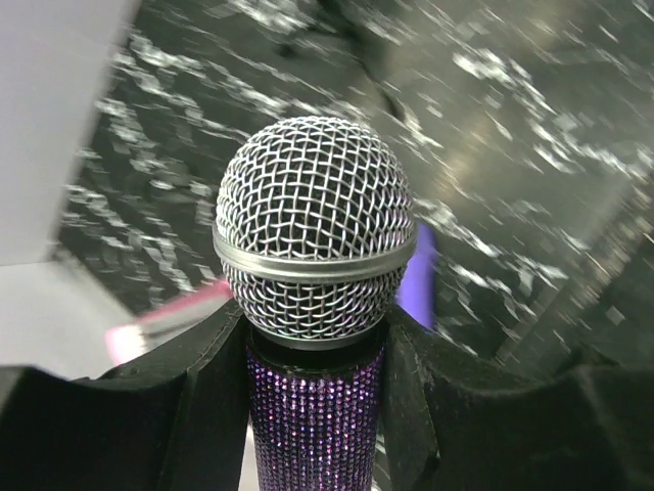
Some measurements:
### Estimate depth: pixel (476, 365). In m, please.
0.085 m

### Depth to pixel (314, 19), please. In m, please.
0.484 m

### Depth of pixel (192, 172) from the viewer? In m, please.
0.578 m

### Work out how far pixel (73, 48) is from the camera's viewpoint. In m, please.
0.590 m

